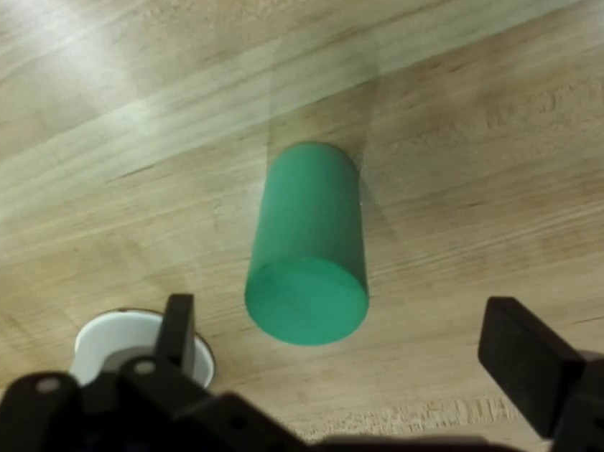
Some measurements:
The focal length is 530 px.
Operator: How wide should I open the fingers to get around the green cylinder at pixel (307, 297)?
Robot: 35 mm
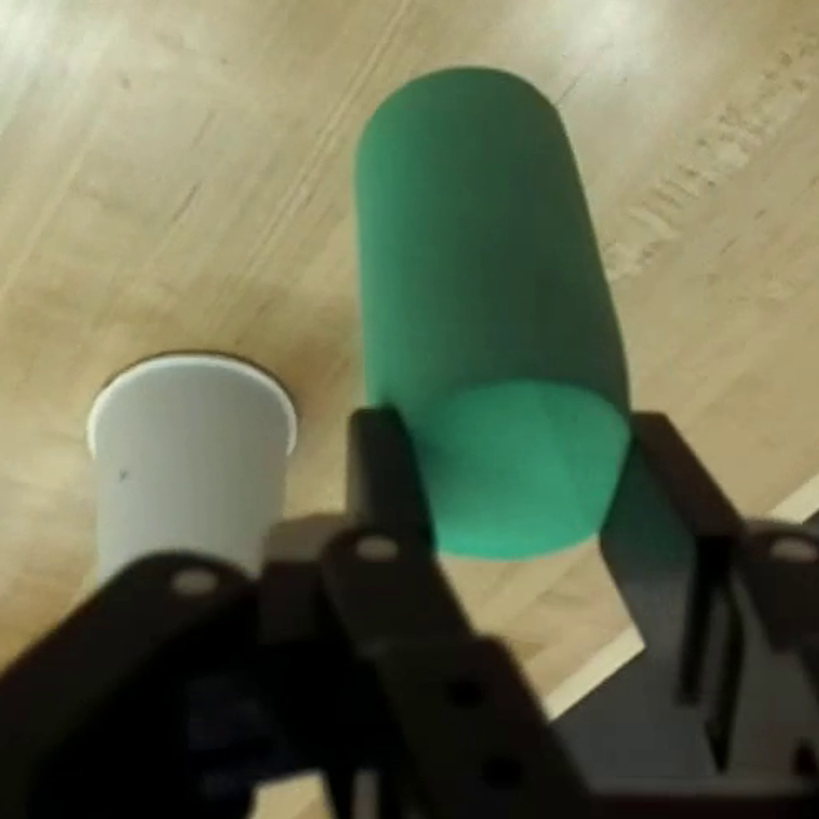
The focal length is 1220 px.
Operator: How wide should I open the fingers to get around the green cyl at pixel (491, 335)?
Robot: 35 mm
